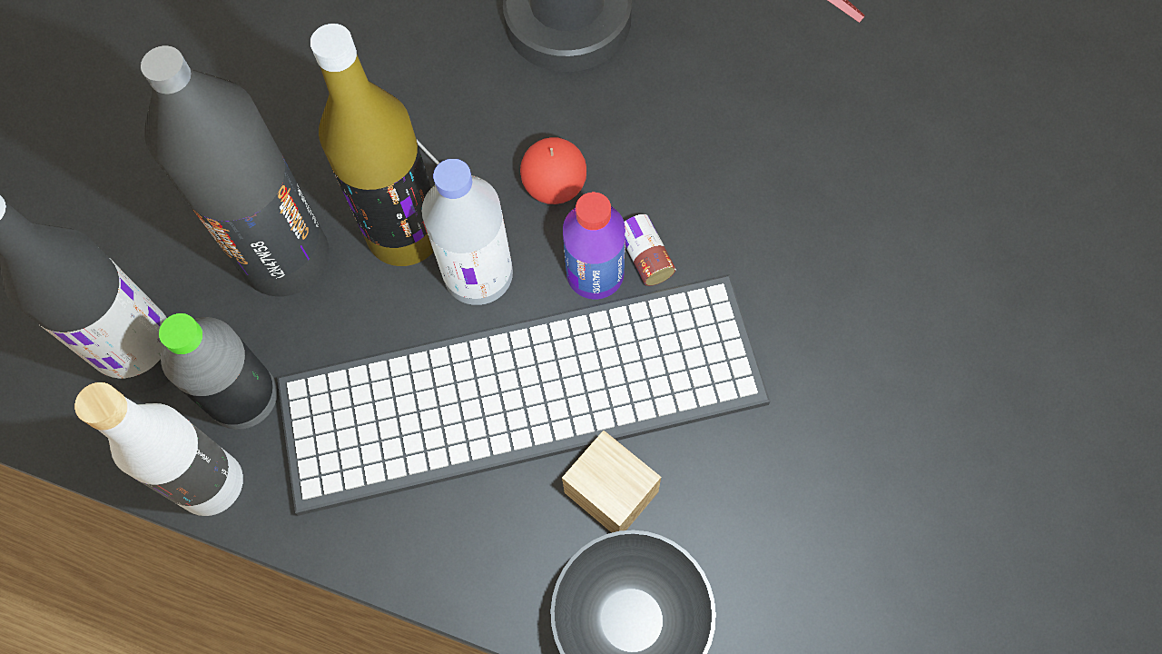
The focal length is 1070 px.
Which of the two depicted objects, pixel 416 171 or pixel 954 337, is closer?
pixel 416 171

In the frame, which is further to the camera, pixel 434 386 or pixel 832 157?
pixel 832 157

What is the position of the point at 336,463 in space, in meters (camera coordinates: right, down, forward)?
(-0.217, 0.121, 0.953)

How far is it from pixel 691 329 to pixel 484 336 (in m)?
0.193

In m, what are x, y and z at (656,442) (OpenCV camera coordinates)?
(0.069, 0.105, 0.970)

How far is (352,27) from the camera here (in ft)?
3.784

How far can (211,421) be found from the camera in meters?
0.989

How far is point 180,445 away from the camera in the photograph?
2.727 ft

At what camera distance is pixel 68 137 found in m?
1.109

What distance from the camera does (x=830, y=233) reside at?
104.6 cm

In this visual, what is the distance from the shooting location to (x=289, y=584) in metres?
1.544

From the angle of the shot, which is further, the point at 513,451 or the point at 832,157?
the point at 832,157

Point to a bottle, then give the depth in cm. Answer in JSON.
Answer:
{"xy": [162, 450], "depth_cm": 81.7}

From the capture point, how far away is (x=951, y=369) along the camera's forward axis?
990 mm

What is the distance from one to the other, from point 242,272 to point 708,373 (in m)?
0.442

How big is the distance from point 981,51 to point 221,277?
0.809 m

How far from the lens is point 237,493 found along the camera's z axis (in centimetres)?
95.7

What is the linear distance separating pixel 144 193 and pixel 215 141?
31.9cm
